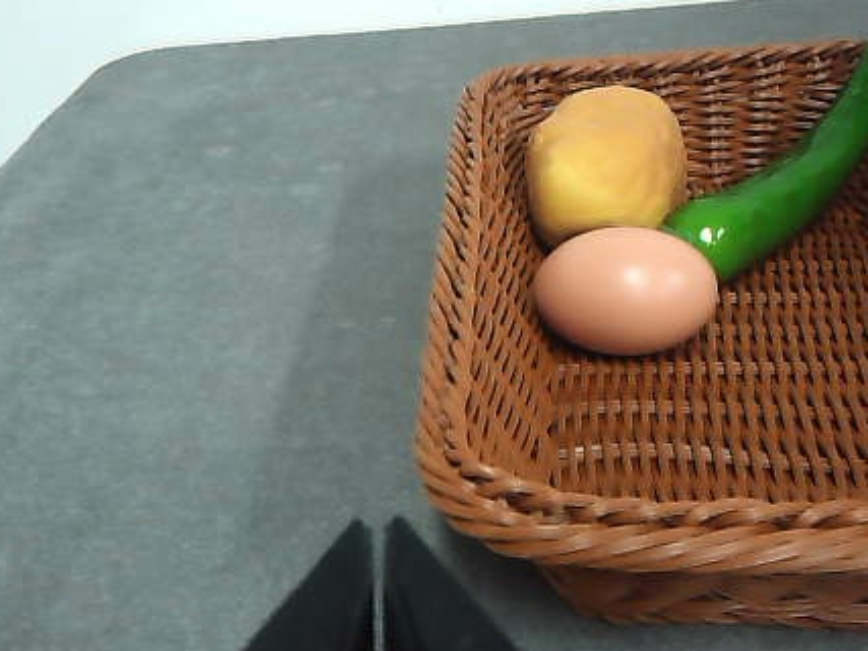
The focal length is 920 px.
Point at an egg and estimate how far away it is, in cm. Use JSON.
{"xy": [627, 287], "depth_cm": 29.8}
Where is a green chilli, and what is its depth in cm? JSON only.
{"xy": [791, 182], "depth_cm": 35.0}
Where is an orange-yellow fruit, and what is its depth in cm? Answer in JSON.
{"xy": [606, 159], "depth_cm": 33.9}
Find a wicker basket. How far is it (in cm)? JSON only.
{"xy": [850, 507], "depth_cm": 18.9}
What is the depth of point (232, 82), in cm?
66.1
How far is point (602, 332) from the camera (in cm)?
30.3
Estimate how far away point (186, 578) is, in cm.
27.2
